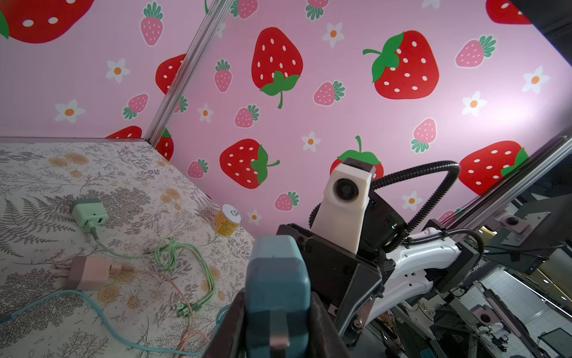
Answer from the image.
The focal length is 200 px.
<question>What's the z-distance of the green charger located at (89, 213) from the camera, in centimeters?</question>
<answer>About 36.9 cm from the camera.</answer>
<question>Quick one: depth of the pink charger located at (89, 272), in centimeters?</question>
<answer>I'd say 30.3 cm.</answer>
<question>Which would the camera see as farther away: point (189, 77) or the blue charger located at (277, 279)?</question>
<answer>Point (189, 77) is farther.</answer>
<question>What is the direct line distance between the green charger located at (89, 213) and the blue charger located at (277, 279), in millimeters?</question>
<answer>About 450 mm.</answer>
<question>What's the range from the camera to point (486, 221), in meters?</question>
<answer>Roughly 0.630 m from the viewpoint.</answer>
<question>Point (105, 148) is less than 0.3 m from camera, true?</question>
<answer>no</answer>
